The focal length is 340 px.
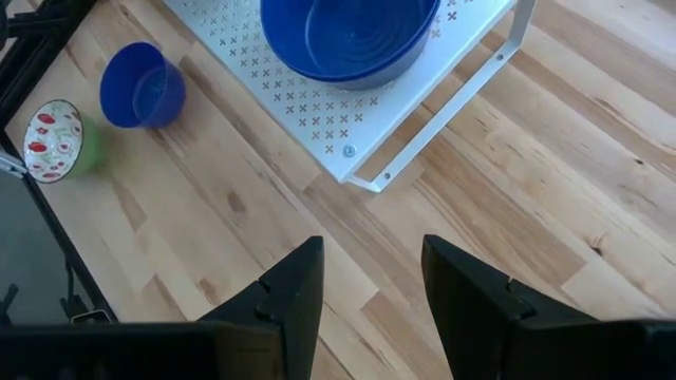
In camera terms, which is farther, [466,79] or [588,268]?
[466,79]

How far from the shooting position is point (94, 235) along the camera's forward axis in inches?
20.29

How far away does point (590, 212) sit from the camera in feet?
1.04

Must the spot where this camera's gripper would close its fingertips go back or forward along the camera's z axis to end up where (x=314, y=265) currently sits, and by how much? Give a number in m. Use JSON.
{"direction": "back", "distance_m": 0.026}

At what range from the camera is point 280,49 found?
224 mm

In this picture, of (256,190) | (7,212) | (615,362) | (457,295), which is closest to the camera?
(615,362)

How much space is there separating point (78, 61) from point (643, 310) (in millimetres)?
825

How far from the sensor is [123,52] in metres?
0.47

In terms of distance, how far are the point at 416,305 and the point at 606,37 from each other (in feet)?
1.06

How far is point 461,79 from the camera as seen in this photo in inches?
14.45

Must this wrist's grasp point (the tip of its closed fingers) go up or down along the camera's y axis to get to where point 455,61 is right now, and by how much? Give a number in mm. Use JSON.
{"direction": "up", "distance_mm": 109}

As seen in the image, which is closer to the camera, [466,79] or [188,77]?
[466,79]

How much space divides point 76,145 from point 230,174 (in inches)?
11.44

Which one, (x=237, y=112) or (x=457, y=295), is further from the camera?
(x=237, y=112)

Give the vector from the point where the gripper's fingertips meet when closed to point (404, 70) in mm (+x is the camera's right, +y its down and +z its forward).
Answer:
(31, -103, 128)

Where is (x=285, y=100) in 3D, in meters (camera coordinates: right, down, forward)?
(-0.047, -0.072, 0.273)

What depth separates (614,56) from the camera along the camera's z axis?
32.3cm

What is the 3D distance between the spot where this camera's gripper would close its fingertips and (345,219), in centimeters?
28.3

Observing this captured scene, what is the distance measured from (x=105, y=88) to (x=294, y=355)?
21.67 inches

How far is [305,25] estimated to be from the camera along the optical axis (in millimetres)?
254

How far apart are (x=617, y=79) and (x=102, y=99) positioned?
612 millimetres

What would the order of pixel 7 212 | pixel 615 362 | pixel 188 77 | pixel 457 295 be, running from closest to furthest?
1. pixel 615 362
2. pixel 457 295
3. pixel 188 77
4. pixel 7 212

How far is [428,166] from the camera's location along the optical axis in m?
0.37

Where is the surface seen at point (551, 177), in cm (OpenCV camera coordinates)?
(20.1, -1.3, 33.0)

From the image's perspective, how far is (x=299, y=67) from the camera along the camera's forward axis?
221 mm

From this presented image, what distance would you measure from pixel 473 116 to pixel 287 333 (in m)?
0.35

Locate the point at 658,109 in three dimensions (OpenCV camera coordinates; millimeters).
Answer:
(285, -75, 307)
